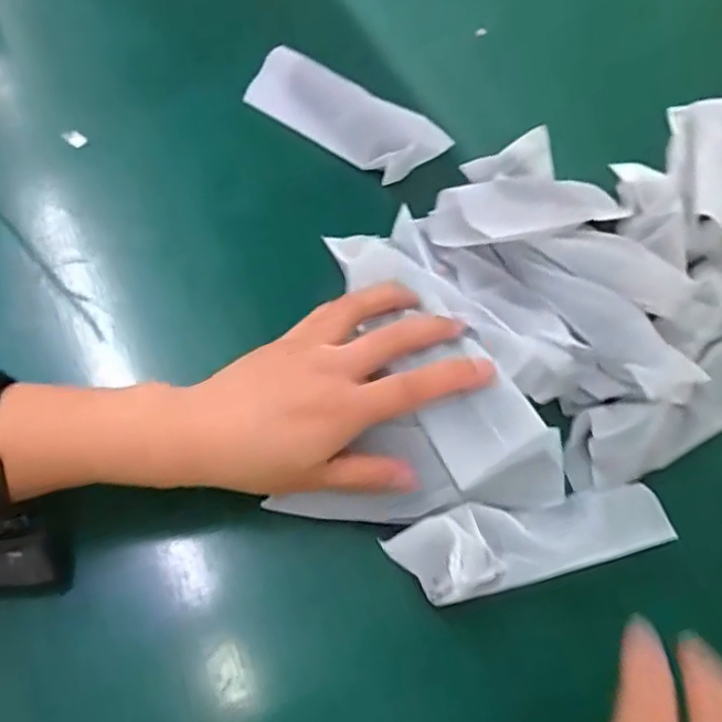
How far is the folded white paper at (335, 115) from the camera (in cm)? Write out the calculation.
Opposite edges: (266, 55), (437, 157)
Physical size ≈ 14.9 cm
Size in pixels = √((437 − 266)² + (157 − 55)²) = 199 px
Focal length ≈ 650 px
Depth = focal length × physical size / size in pixels = 650 × 14.9 / 199 = 48.7 cm
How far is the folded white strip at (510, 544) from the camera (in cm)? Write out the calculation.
Opposite edges: (402, 567), (659, 500)
Physical size ≈ 13.2 cm
Size in pixels = √((659 − 402)² + (567 − 500)²) = 266 px
Depth = focal length × physical size / size in pixels = 650 × 13.2 / 266 = 32.3 cm
